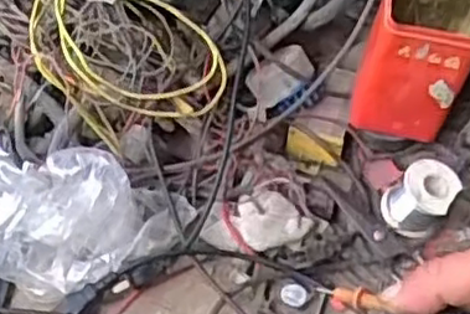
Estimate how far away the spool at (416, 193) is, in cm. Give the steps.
Edges: (450, 166), (391, 229)
Actual size ≈ 7.7 cm
Size in pixels = √((450 - 391)² + (229 - 166)²) = 86 px
Focal length ≈ 820 px
Depth = focal length · actual size / size in pixels = 820 · 7.7 / 86 = 73.4 cm
